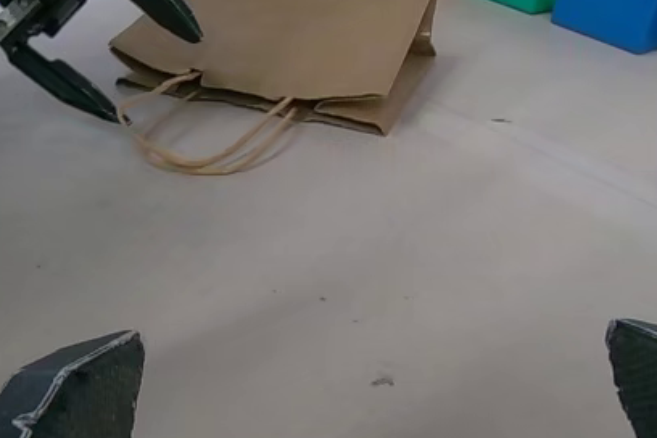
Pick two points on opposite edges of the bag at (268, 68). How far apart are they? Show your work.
Real size ≈ 20.6 cm
Opposite edges: (127, 65), (423, 73)
Size in pixels = sqrt((423 - 127)^2 + (73 - 65)^2) = 296 px
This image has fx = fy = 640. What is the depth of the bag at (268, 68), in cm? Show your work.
Depth = focal length * real size / size in pixels = 640 * 20.6 / 296 = 44.5 cm
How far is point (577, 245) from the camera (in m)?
0.30
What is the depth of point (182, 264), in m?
0.29
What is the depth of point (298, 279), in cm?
28.2
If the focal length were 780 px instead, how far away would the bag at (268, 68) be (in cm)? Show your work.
Depth = focal length * real size / size in pixels = 780 * 20.6 / 296 = 54.3 cm
